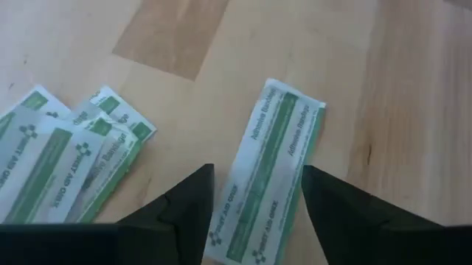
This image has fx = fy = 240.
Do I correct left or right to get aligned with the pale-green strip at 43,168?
left

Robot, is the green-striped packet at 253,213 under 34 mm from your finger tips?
yes

